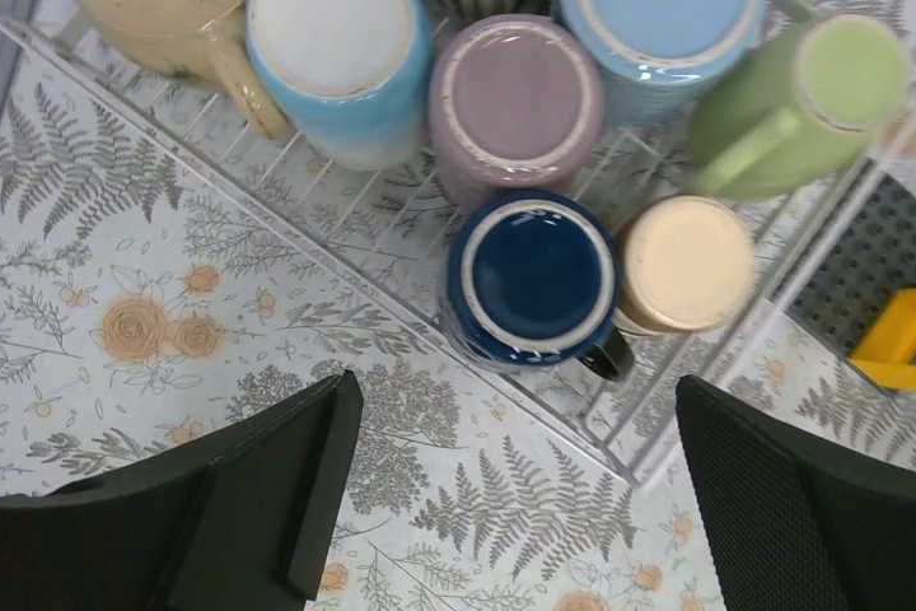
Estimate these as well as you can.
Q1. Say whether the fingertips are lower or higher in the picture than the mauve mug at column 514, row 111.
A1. Lower.

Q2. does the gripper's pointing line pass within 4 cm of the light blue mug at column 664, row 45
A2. No.

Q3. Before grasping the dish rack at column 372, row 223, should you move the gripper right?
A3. No.

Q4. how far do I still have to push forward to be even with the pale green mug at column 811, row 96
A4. 15.2 cm.

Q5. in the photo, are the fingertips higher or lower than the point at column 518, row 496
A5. Higher.

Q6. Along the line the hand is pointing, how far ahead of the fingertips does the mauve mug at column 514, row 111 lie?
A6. 15.1 cm.

